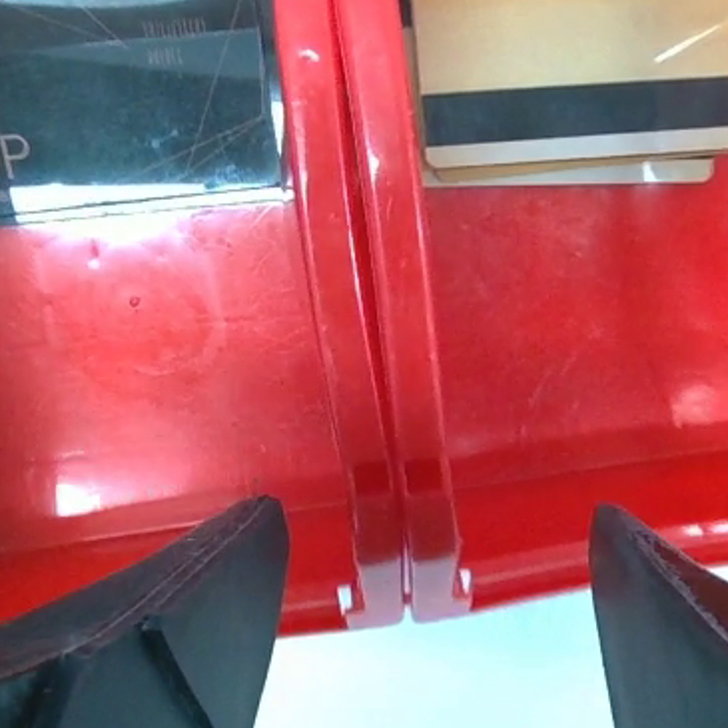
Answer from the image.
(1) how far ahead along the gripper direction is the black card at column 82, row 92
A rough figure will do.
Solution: 10 cm
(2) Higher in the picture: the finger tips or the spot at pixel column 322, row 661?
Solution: the finger tips
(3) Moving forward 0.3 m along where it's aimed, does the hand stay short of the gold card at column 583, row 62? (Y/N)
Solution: N
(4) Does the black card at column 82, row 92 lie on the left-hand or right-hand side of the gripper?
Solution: left
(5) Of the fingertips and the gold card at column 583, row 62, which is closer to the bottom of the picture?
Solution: the fingertips
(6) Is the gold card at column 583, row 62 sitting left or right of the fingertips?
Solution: right
